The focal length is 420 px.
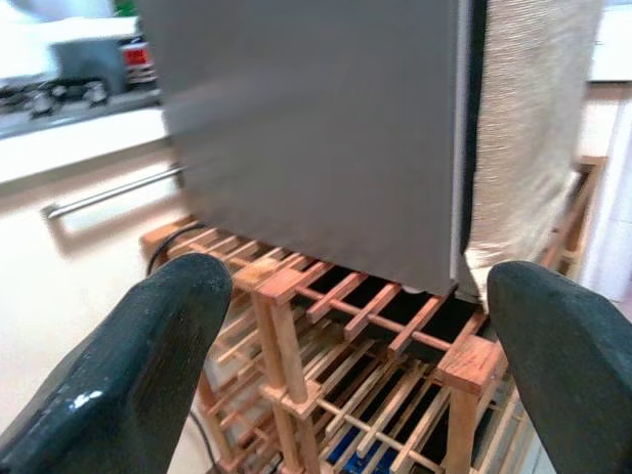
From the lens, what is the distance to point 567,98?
438 millimetres

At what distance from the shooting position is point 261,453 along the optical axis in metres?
0.80

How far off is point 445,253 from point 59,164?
45.7cm

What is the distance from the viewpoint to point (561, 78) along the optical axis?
394 millimetres

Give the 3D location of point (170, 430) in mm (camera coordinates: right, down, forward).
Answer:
(-25, 34, 73)

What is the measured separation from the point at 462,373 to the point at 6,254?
517 mm

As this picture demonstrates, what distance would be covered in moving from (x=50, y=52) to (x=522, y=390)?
0.94 metres

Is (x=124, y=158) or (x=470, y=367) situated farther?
(x=124, y=158)

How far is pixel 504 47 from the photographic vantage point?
0.937ft

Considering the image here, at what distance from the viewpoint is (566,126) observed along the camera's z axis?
46.5cm

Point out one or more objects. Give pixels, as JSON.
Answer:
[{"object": "rack", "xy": [329, 329]}, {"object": "grey fridge wall", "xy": [319, 134]}]

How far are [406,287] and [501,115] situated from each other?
194 mm

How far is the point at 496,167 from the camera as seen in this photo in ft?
1.07

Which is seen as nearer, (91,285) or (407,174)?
(407,174)

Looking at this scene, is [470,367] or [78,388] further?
[470,367]

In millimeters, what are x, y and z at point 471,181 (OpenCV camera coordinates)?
(127, -45, 339)

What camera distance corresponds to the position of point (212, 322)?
0.307ft

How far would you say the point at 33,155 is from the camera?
48.5 centimetres
